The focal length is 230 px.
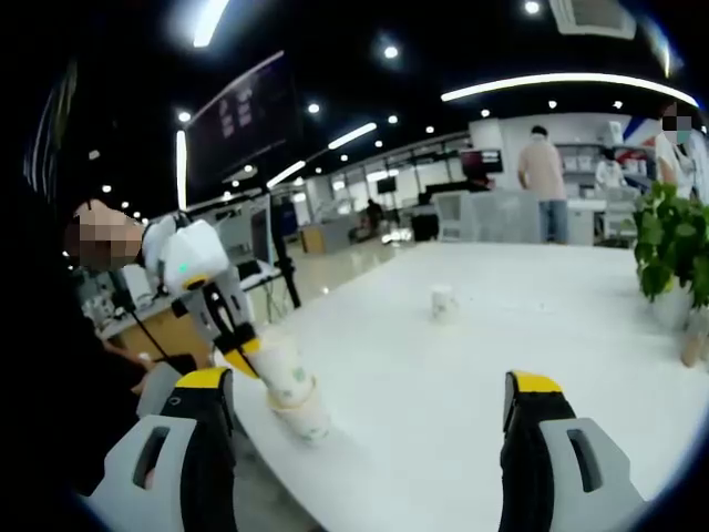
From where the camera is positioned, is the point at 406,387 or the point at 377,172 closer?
the point at 406,387

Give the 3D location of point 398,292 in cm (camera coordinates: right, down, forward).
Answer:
(10.4, 7.0, 74.9)

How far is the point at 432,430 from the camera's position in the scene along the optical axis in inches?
10.15

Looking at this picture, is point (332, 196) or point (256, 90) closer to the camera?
point (256, 90)

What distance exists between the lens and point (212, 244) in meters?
0.20

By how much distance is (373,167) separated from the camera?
5.81m

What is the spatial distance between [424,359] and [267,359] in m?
0.30

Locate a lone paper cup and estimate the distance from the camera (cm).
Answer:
(443,303), 48.7 cm

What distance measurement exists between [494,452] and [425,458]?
0.09m

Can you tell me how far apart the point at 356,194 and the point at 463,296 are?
572.0cm

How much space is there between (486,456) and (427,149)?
6.42 metres

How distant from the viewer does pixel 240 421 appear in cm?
31.4

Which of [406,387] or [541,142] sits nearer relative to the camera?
[406,387]

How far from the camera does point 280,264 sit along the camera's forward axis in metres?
0.86

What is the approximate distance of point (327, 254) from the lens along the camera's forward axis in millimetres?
5576

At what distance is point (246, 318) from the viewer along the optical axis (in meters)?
0.24

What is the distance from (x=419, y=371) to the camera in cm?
38.5

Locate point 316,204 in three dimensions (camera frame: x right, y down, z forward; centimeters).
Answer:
(-130.3, -173.2, 596.3)
